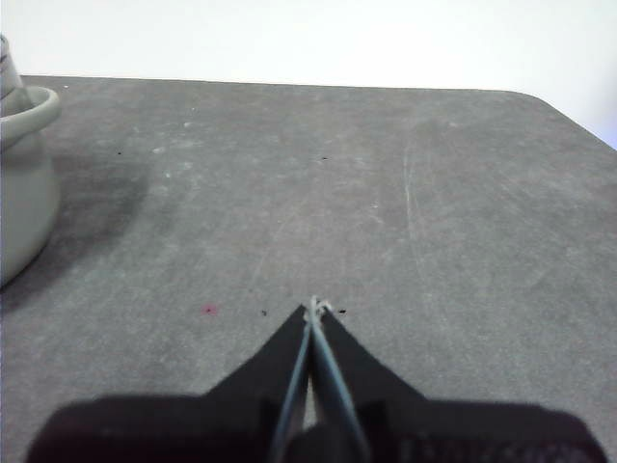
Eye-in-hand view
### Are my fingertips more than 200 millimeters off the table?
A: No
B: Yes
A

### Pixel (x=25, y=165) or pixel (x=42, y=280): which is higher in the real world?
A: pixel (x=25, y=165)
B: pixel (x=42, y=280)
A

